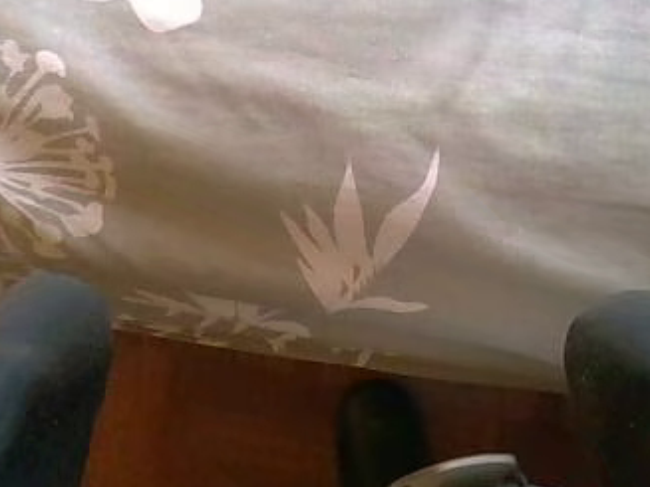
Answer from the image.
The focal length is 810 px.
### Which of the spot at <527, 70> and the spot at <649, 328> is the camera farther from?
the spot at <527, 70>

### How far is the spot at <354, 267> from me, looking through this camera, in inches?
about 10.5 inches

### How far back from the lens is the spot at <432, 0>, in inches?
about 9.9 inches

